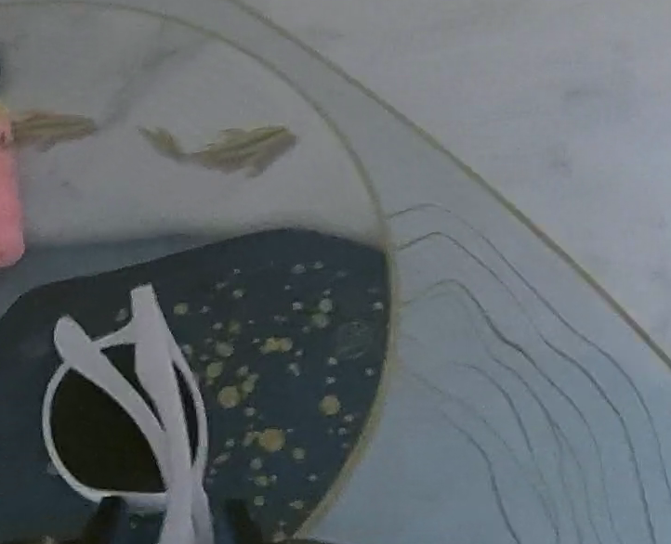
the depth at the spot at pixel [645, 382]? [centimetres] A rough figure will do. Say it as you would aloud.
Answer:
twenty-three centimetres
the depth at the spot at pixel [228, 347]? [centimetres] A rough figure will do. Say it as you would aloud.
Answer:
twenty centimetres
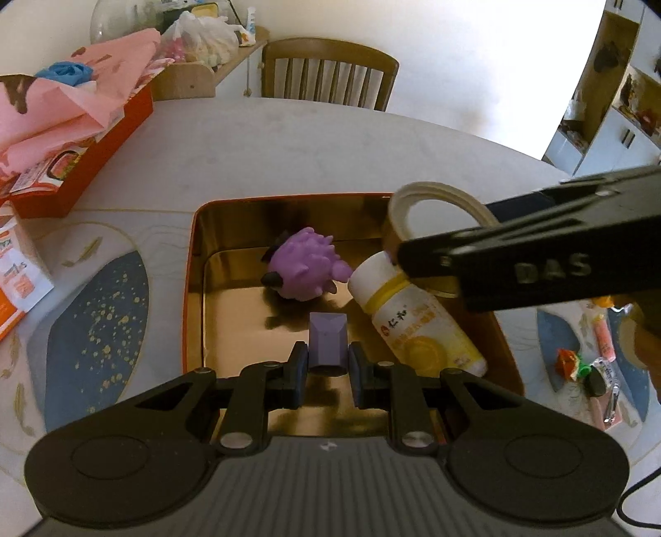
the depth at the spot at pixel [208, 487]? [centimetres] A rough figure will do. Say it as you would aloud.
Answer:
four centimetres
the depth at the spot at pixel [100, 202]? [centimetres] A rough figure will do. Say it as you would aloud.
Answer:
twenty-eight centimetres
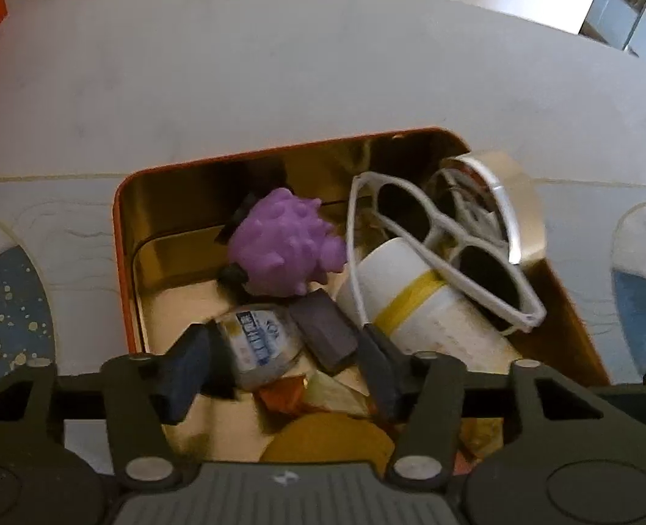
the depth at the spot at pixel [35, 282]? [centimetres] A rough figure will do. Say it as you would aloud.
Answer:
twenty-two centimetres
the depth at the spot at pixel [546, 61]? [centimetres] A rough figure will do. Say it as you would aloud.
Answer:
forty-five centimetres
